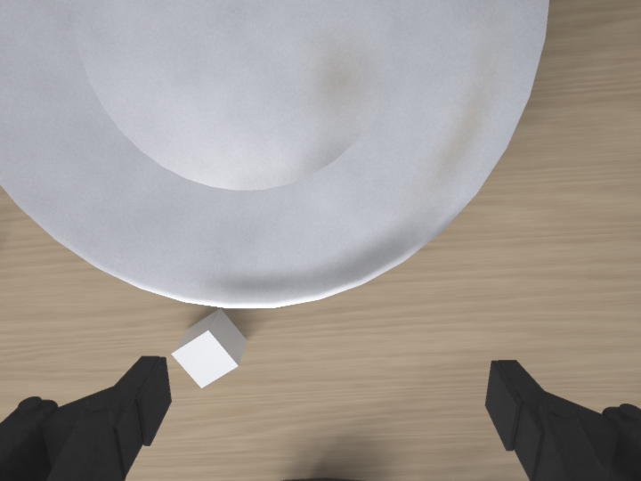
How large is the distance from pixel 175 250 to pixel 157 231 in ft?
0.037

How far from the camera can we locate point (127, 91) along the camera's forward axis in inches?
7.28

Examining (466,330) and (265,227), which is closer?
(265,227)

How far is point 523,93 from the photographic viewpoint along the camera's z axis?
163 millimetres

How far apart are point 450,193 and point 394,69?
0.170 feet

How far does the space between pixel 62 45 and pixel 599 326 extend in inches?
10.09

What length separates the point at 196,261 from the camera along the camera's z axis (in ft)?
0.638

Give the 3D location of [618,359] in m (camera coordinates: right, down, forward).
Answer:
(0.140, 0.056, 0.218)

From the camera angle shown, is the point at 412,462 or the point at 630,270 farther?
the point at 412,462

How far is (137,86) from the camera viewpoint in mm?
184

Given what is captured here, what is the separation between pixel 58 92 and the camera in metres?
0.182

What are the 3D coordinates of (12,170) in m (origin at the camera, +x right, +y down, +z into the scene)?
(-0.120, -0.027, 0.181)

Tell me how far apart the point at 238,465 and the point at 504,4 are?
0.798 ft

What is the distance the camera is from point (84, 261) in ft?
0.700

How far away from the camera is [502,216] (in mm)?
199

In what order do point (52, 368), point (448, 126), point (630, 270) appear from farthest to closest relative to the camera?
point (52, 368) → point (630, 270) → point (448, 126)

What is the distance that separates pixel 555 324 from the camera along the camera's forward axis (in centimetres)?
21.4
